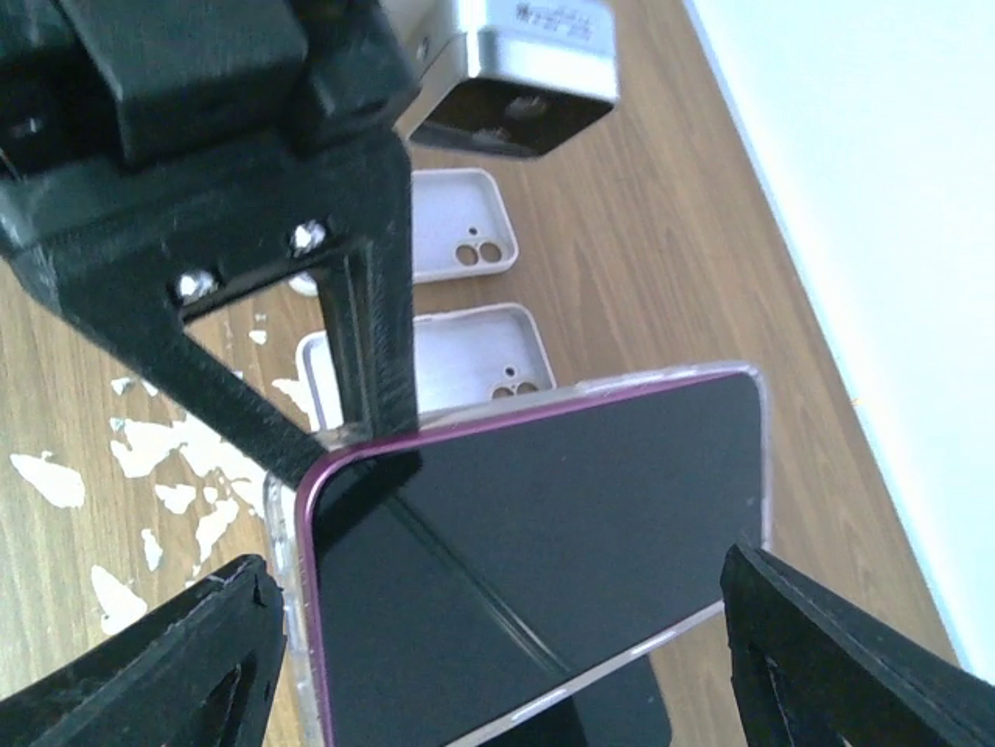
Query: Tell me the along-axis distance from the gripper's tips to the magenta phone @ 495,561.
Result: 35 mm
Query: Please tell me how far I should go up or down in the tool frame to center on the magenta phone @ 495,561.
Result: Down 28 mm
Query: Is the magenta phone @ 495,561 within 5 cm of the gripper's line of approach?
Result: Yes
